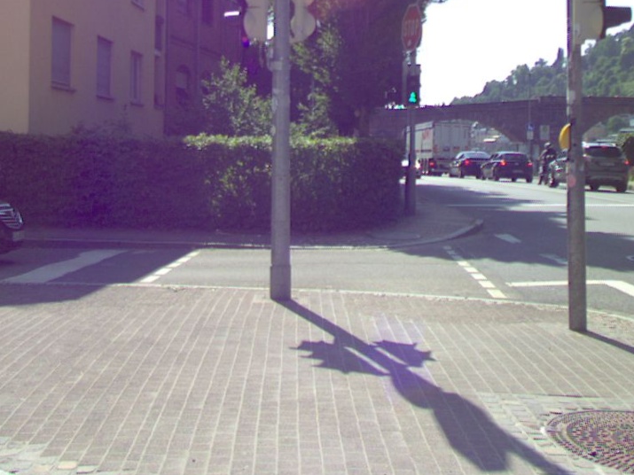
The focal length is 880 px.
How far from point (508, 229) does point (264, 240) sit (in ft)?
15.9

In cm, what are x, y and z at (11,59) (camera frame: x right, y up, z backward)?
(-587, 328, -1634)

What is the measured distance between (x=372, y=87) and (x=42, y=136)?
24.6ft

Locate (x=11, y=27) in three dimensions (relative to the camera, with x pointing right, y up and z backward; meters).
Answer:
(-5.88, 3.91, -16.28)

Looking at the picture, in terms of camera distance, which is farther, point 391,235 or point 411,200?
point 411,200

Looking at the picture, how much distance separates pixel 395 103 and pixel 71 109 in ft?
23.6

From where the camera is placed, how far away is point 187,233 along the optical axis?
15198 mm

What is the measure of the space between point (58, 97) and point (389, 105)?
724 centimetres

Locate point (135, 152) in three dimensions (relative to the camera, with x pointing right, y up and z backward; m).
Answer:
(-3.23, 1.46, -15.44)

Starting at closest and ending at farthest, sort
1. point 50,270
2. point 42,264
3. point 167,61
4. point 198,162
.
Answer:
point 50,270, point 42,264, point 198,162, point 167,61

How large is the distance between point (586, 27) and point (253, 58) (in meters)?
34.1

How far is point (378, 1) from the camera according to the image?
18981mm

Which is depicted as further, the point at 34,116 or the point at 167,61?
the point at 167,61

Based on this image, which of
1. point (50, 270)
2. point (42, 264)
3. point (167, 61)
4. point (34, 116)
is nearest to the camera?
point (50, 270)

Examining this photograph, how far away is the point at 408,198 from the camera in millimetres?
17718

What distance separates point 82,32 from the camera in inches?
770

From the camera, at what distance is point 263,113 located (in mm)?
21871

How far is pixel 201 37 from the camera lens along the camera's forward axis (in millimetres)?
31971

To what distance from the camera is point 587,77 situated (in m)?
6.83

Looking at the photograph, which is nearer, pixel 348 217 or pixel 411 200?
pixel 348 217

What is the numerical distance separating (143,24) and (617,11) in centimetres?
2048

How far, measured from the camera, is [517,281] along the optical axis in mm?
10144

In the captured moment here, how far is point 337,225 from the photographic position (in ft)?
50.8
